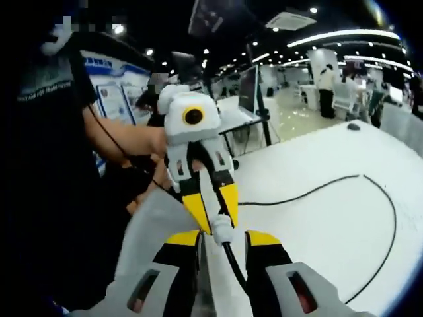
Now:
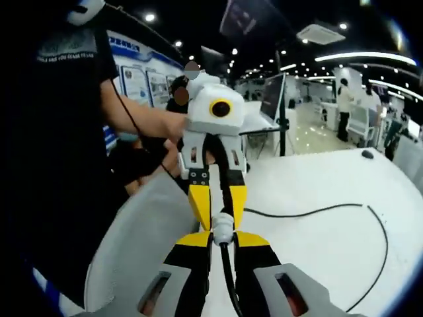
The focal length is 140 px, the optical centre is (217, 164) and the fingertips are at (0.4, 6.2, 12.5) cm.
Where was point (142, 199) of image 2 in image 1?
[143, 217]
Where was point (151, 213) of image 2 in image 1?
[155, 230]
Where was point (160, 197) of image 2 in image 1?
[159, 213]
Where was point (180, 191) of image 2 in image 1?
[177, 203]
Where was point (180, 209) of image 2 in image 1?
[180, 220]
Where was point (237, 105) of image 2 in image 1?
[209, 110]
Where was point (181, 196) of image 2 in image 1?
[179, 207]
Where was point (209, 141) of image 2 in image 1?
[192, 149]
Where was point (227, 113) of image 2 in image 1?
[200, 119]
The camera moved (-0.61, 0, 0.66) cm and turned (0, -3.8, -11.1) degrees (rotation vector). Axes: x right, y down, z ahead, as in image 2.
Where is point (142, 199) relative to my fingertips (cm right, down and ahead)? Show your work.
Same point in image 1: (143, 217)
Lens distortion: too large to triangulate
Depth ≈ 26.9 cm
Right of the camera ≈ -16.3 cm
Down from the camera ≈ 7.6 cm
Offset = (right, down, depth) − fingertips = (-16.3, 7.6, 26.9) − (0.4, 6.2, 12.5) = (-16.7, 1.4, 14.4) cm
Would closing now pinch that exact spot? no
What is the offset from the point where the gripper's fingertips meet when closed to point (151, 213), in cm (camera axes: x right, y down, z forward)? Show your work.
Same point in image 1: (155, 230)
Lens distortion: too large to triangulate
Depth ≈ 27.5 cm
Right of the camera ≈ -14.6 cm
Down from the camera ≈ 11.0 cm
Offset = (right, down, depth) − fingertips = (-14.6, 11.0, 27.5) − (0.4, 6.2, 12.5) = (-15.0, 4.8, 15.0) cm
Would closing now pinch that exact spot? no
